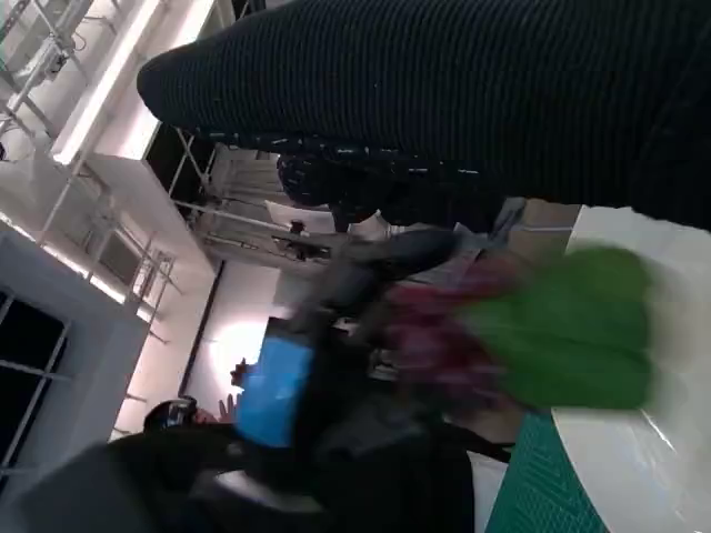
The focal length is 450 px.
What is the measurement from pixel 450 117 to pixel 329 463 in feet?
0.419

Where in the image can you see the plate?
(644, 454)

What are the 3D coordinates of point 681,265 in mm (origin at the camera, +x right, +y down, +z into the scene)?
(201, 1, 274)

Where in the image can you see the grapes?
[443,333]

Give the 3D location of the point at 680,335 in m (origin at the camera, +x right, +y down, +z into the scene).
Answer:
(0.189, 0.041, 0.257)

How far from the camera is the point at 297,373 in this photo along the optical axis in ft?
0.526

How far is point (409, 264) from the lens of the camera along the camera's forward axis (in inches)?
7.70

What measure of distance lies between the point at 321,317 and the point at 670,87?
137mm

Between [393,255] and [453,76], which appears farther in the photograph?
[393,255]

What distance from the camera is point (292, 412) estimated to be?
0.157 m

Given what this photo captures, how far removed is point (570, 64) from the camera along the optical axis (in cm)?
7.8

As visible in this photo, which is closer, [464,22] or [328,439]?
[464,22]

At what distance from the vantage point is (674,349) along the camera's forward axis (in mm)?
258

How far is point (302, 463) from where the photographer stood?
16.1 cm

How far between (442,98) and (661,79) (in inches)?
1.44

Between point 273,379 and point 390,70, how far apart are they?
0.361ft

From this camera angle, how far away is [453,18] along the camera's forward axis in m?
0.087

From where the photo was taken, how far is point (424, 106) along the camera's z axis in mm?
92

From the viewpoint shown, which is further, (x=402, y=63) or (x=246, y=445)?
(x=246, y=445)
